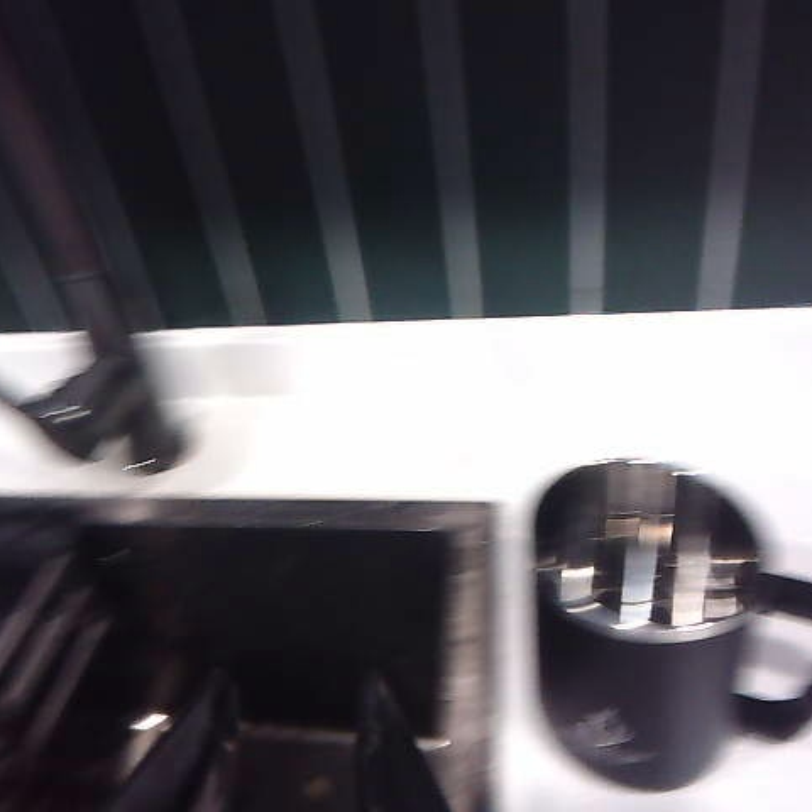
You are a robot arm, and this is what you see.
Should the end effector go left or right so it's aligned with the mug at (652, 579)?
Right.
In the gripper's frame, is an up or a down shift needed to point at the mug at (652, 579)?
Down.
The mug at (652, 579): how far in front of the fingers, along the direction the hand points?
Approx. 5.7 in.
